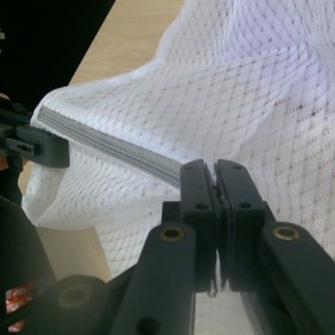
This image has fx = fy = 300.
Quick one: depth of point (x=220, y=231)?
82 millimetres
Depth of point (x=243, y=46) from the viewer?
187 millimetres
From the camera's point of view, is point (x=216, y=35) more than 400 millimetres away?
no
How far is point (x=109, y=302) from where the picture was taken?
56 millimetres
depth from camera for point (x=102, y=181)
183 millimetres
